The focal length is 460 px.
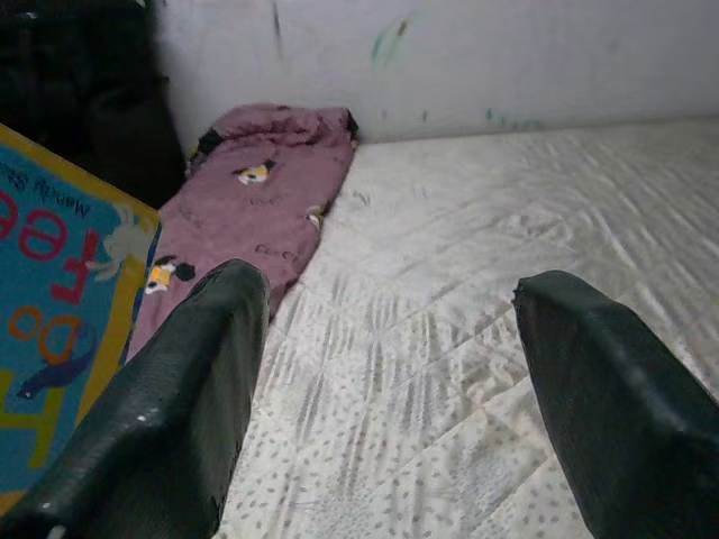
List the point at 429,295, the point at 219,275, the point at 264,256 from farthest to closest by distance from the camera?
the point at 264,256, the point at 429,295, the point at 219,275

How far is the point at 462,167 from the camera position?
45.54 inches

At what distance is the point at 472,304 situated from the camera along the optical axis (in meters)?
0.71

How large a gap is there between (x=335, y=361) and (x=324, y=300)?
147 millimetres

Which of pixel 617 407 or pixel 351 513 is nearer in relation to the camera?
pixel 617 407

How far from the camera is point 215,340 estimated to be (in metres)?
0.07

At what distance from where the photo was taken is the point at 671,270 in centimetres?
72.2

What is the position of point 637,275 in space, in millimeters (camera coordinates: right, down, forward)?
(439, 16, 721)

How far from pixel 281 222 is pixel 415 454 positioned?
0.59 m

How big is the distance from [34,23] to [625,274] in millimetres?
1197

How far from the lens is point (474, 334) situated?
66.1 centimetres

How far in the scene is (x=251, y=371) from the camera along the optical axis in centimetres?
8.8

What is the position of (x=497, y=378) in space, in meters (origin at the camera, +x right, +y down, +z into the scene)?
(0.177, 0.145, 0.588)

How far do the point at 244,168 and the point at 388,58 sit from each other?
505 mm

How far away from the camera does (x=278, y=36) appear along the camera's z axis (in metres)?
1.28

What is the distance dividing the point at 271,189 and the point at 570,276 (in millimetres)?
1082

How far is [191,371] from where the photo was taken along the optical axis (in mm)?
61

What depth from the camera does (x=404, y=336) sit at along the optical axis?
0.68m

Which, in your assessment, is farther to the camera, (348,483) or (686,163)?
(686,163)

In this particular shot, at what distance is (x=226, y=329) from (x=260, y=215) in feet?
3.19

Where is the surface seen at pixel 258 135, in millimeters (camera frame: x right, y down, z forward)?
(-295, -386, 1358)

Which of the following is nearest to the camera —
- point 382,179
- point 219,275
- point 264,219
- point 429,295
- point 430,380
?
point 219,275
